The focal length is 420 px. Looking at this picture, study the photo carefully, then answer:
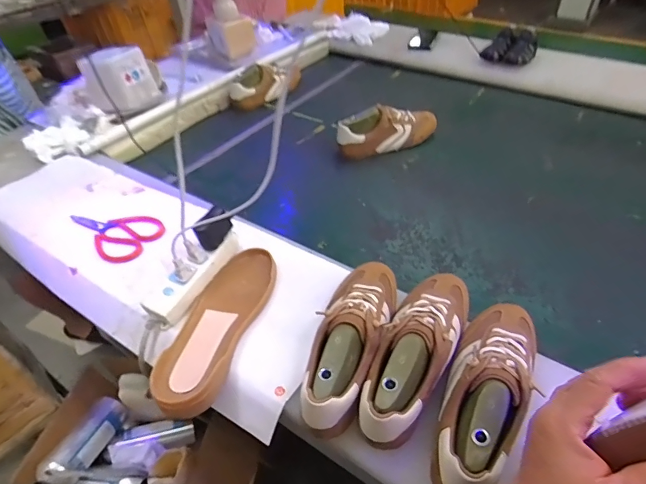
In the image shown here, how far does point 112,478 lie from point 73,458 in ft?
0.315

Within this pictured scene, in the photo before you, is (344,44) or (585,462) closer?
(585,462)

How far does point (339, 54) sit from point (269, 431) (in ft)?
4.476

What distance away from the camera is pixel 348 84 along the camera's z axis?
1.360m

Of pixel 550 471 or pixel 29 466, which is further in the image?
pixel 29 466

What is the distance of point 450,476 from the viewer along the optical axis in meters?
0.364

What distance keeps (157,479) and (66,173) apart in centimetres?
68.4

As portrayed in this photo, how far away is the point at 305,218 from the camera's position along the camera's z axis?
0.837 m

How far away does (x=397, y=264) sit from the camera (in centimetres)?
72.9

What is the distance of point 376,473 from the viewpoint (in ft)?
1.435

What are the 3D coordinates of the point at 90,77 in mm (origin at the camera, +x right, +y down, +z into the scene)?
(-539, -381, 1021)

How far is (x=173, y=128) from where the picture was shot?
1130 millimetres

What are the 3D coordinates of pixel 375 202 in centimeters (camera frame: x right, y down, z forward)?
(10.9, -7.9, 85.2)

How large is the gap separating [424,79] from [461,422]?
1171mm

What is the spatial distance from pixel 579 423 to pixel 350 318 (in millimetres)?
265

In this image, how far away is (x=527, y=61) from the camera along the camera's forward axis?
1.278 metres

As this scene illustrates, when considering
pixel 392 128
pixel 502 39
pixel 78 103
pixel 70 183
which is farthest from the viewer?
pixel 502 39

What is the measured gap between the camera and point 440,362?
45.1 centimetres

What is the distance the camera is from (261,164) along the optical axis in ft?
3.303

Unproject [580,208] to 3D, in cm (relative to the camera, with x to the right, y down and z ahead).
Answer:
(58.4, -7.5, 92.4)

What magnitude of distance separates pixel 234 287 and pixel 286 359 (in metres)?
0.153

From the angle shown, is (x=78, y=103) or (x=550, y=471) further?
(x=78, y=103)

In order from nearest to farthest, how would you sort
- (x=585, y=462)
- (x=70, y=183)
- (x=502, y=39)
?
(x=585, y=462)
(x=70, y=183)
(x=502, y=39)
